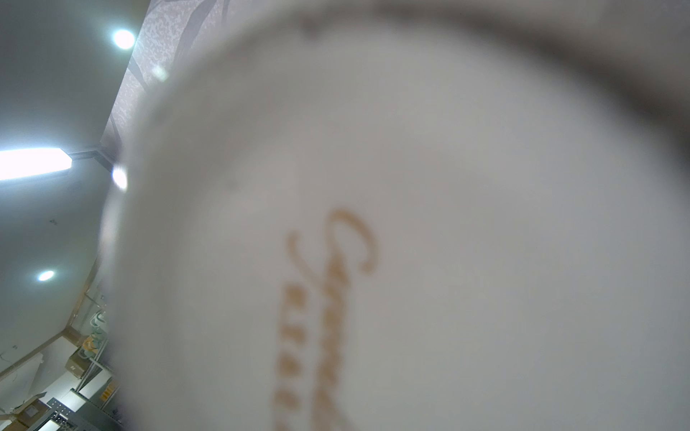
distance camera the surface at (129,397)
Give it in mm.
Roughly 85mm from the viewpoint.
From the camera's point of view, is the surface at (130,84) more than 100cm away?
No
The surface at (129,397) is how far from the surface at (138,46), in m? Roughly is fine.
That's roughly 0.85m.
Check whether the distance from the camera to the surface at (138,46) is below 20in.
No
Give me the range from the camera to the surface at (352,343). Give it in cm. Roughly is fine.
9cm, roughly.
